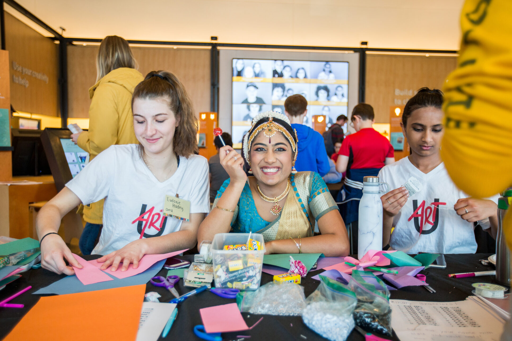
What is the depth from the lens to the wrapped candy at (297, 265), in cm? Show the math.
Edges: (289, 256), (304, 276)
Real size across the view ~ 7.9 cm
Size in the image = sqrt((304 - 289)**2 + (276 - 256)**2) = 25 px
Focal length ~ 310 px
Depth = focal length * real size / size in the image = 310 * 7.9 / 25 = 98.0 cm
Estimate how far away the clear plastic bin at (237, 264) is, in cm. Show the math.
Edges: (237, 233), (238, 289)
Real size across the view ~ 15.0 cm
Size in the image = sqrt((238 - 237)**2 + (289 - 233)**2) = 56 px
Depth = focal length * real size / size in the image = 310 * 15.0 / 56 = 83.0 cm
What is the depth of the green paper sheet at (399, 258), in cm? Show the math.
Edges: (382, 253), (421, 264)
Real size across the view ~ 13.3 cm
Size in the image = sqrt((421 - 382)**2 + (264 - 253)**2) = 41 px
Depth = focal length * real size / size in the image = 310 * 13.3 / 41 = 100.6 cm
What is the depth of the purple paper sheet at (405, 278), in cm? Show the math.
Edges: (383, 274), (423, 269)
Real size across the view ~ 11.7 cm
Size in the image = sqrt((423 - 383)**2 + (274 - 269)**2) = 40 px
Depth = focal length * real size / size in the image = 310 * 11.7 / 40 = 90.7 cm
